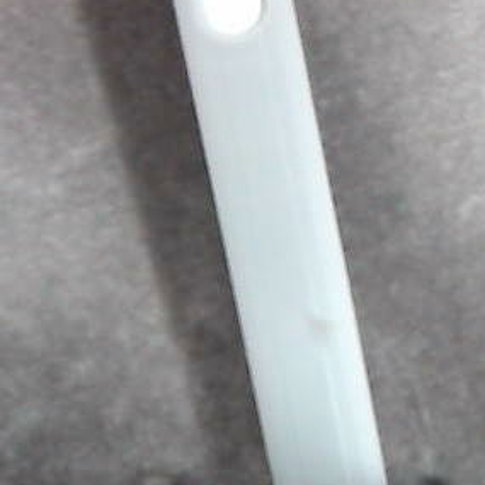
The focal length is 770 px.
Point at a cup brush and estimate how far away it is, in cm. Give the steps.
Location: (286, 312)
Endpoints: (244, 345), (356, 323)
Span in the image = √((356 − 244)² + (345 − 323)²) = 114 px
True span ≈ 1.8 cm
Depth = focal length × true span ÷ span in the image = 770 × 1.8 ÷ 114 = 12.2 cm
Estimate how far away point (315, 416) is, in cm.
12.2
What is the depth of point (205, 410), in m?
0.138
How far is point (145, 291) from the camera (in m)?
0.138
